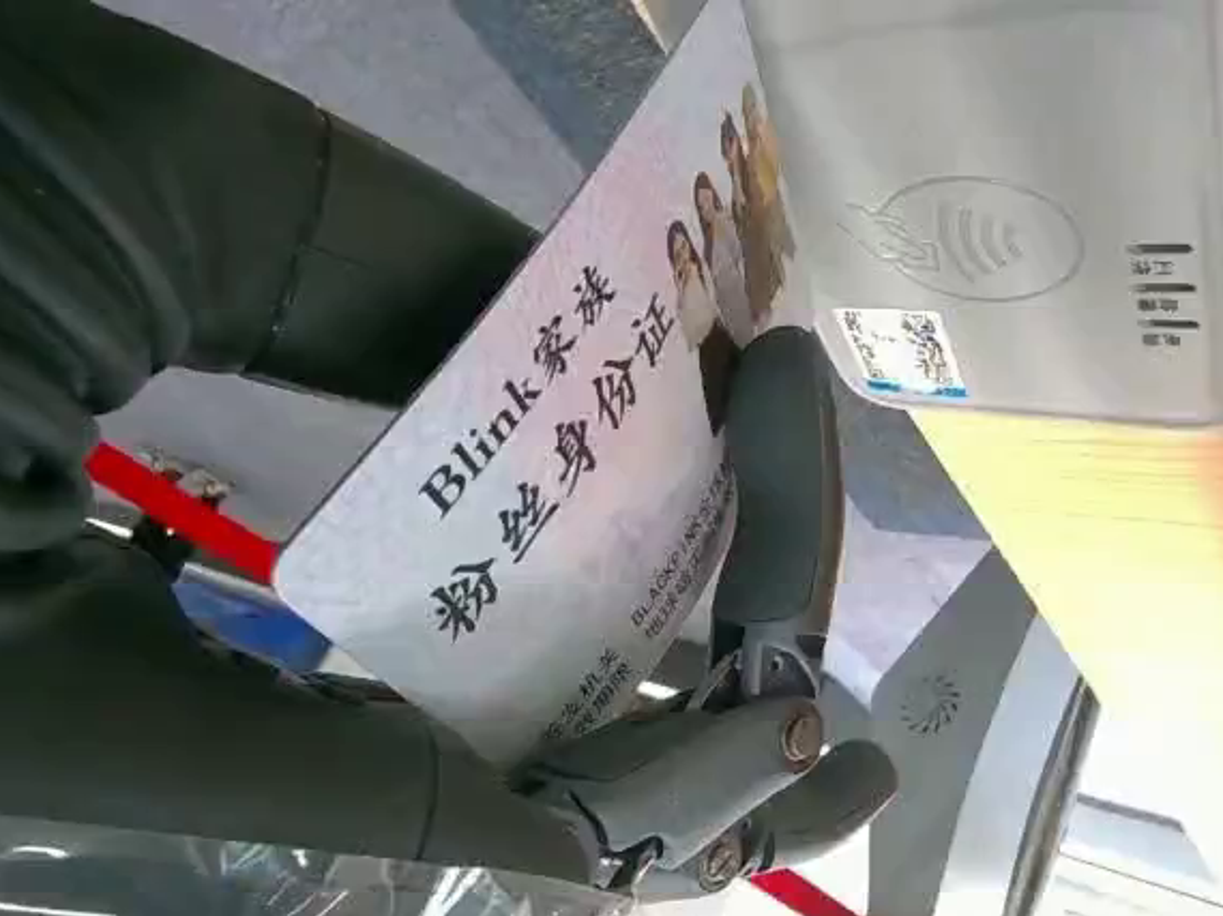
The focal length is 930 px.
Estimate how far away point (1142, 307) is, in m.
0.149
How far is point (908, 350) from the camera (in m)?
0.184
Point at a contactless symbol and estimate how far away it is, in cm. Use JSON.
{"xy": [977, 237], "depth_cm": 15.1}
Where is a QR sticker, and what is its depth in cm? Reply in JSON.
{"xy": [902, 344], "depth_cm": 18.3}
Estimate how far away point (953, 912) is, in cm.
119.6
